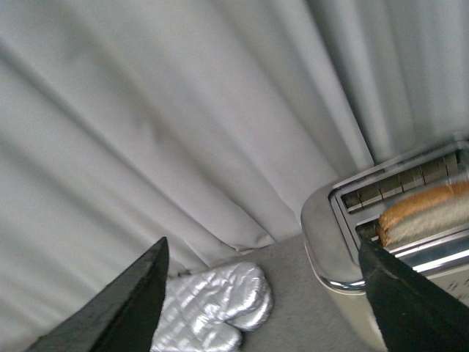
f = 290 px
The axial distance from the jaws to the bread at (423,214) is 14.3 cm.
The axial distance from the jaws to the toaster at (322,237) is 17.6 cm.
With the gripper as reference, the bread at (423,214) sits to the right.
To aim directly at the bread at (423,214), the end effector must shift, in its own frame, down.
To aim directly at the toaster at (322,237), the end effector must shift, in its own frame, down.
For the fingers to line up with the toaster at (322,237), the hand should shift 9.0 cm right.
